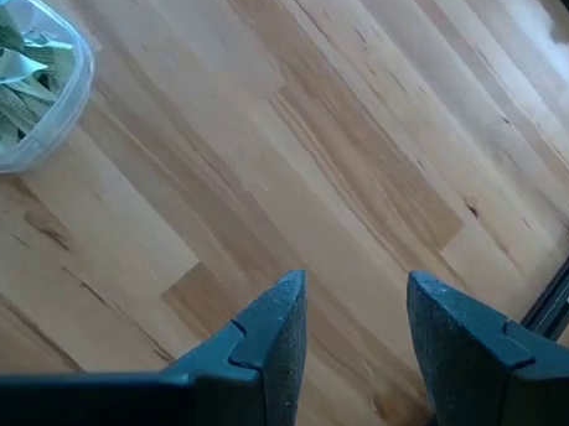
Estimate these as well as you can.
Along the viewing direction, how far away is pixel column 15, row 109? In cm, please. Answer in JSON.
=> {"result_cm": 21.5}
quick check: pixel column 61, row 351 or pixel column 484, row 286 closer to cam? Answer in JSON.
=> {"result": "pixel column 61, row 351"}
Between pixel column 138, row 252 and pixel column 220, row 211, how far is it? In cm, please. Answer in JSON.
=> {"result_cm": 5.5}
